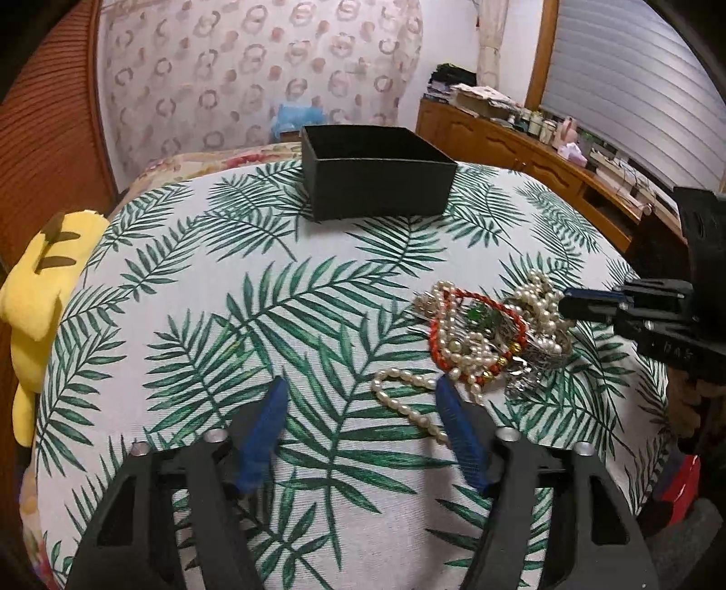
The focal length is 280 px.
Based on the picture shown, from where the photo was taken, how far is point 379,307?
17.2 centimetres

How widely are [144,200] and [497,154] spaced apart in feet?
5.597

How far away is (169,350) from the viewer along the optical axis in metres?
0.135

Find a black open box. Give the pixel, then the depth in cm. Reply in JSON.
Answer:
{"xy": [376, 174], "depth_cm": 20.5}

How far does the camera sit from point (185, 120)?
129.8 cm

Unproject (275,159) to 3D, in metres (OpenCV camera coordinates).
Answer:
(-0.370, -0.639, 1.027)

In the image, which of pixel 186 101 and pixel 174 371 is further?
pixel 186 101

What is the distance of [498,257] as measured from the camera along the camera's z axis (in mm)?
223

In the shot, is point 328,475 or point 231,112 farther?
point 231,112

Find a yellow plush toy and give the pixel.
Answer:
(36, 290)

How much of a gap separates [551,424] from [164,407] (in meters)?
0.216

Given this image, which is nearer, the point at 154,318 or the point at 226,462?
the point at 226,462

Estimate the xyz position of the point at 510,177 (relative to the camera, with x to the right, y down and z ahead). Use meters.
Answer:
(0.246, -0.219, 0.381)

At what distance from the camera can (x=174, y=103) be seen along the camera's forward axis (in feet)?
3.830

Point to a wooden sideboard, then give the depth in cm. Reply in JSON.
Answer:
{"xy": [536, 154], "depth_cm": 108.7}

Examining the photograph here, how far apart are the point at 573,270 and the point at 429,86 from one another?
7.517ft

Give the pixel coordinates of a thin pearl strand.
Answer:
[408,408]

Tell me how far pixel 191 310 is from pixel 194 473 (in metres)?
0.128

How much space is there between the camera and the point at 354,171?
0.198 meters

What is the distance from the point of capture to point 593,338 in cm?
17.3

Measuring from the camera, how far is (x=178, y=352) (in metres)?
0.135
